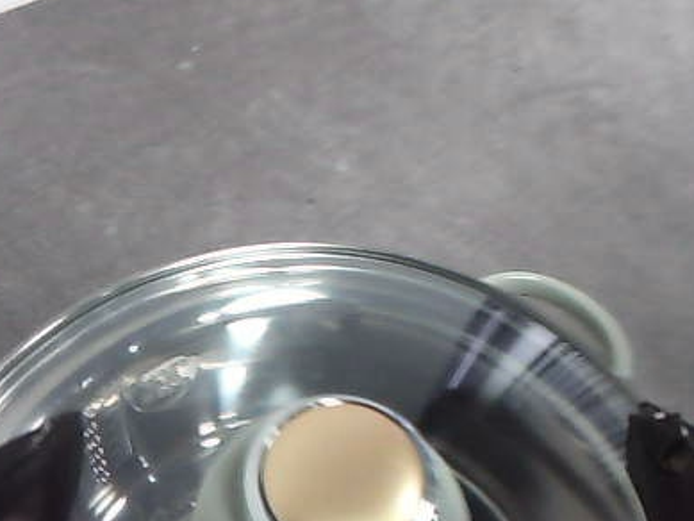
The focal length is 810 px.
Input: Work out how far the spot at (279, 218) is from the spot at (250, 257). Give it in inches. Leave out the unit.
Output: 8.3
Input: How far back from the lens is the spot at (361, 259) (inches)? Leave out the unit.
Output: 12.4
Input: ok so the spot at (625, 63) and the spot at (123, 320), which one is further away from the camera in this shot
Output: spot at (625, 63)
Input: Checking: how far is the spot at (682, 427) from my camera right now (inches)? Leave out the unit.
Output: 4.7
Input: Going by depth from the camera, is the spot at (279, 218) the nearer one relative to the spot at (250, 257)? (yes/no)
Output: no
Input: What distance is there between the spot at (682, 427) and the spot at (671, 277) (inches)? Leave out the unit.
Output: 16.7
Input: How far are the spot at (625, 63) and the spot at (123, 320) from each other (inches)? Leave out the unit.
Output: 20.2
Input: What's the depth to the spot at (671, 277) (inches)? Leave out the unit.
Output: 20.2
